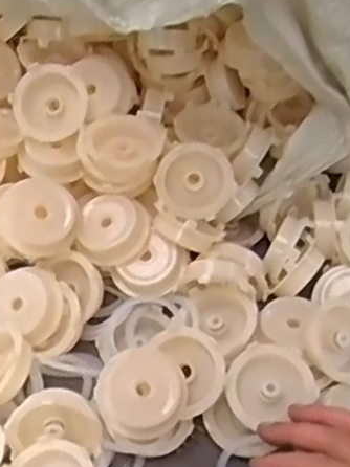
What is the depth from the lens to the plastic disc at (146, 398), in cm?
40.0
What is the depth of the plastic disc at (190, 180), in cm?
47.0
